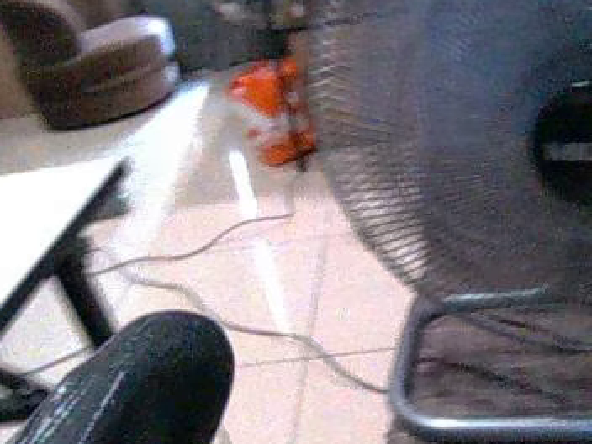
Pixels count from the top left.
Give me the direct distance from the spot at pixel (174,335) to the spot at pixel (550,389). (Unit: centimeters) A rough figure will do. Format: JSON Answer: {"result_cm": 60}
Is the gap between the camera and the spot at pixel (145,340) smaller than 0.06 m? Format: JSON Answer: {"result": false}
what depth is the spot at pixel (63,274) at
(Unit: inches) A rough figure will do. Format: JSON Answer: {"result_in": 25}
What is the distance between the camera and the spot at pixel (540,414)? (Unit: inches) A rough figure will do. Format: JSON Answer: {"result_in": 23}
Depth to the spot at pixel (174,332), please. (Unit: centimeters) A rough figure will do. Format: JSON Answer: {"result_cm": 9}
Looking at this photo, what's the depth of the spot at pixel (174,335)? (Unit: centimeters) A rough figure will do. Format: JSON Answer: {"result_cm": 9}
